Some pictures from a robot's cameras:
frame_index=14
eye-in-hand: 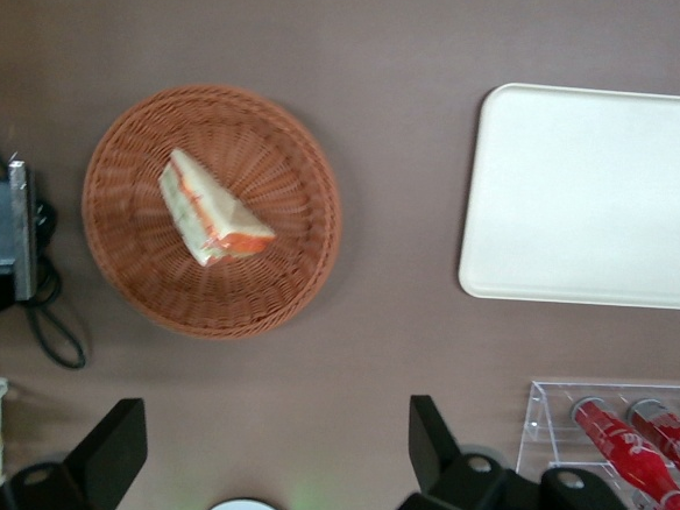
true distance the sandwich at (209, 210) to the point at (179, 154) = 3.8in
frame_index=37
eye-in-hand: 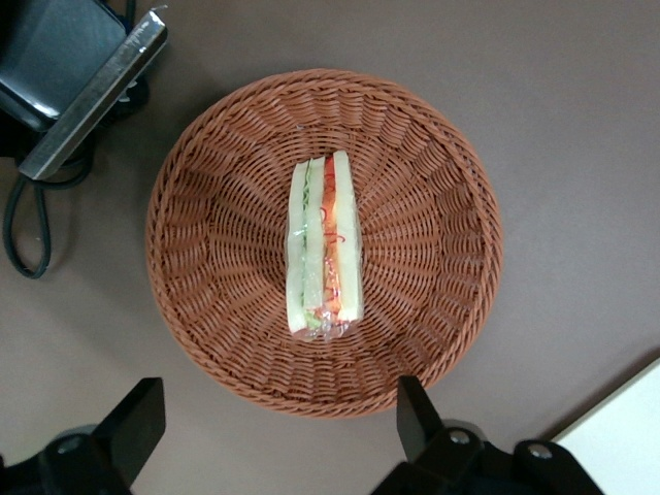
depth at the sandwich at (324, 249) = 11.1in
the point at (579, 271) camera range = 14.7in
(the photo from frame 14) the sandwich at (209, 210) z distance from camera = 18.0in
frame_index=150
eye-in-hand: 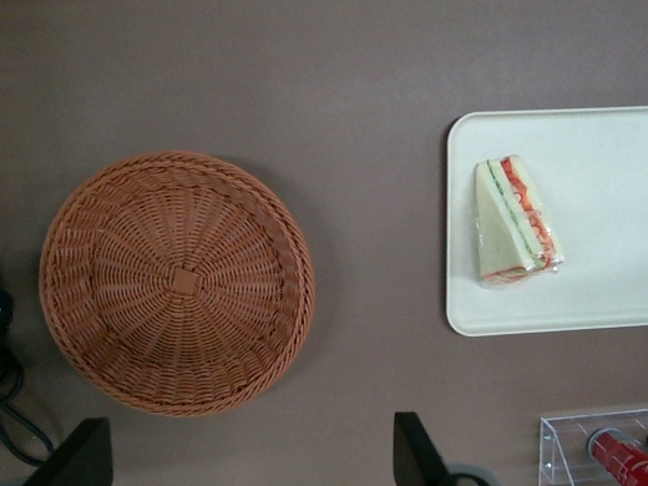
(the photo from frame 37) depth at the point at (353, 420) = 16.6in
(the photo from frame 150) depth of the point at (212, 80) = 21.0in
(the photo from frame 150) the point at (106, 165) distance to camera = 21.4in
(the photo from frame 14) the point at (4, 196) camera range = 20.1in
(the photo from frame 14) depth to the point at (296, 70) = 20.5in
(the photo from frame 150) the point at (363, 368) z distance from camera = 23.7in
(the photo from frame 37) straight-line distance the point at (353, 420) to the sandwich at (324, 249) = 9.0in
